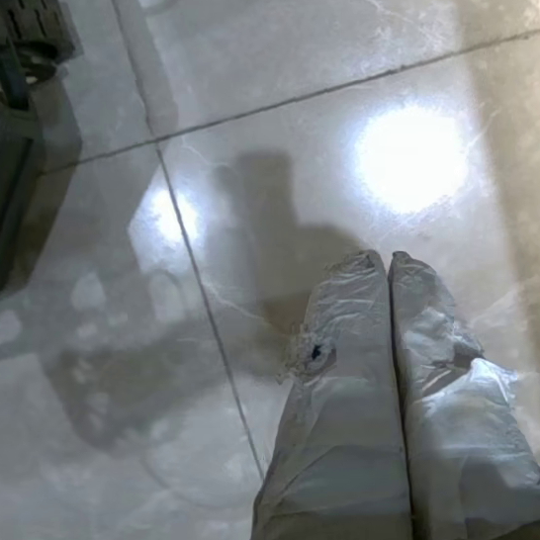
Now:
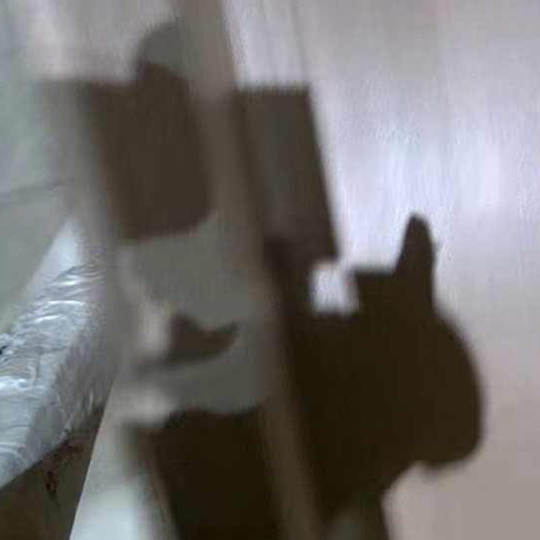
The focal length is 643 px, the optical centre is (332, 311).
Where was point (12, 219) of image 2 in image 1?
[115, 170]
